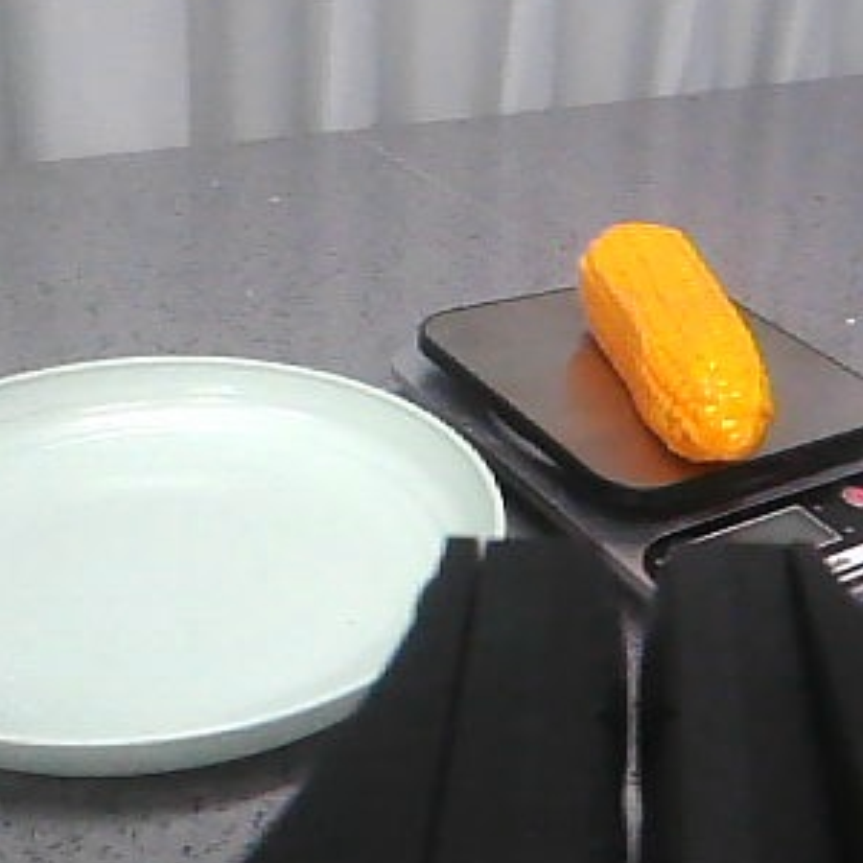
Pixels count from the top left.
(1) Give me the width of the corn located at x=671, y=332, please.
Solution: 45 millimeters.
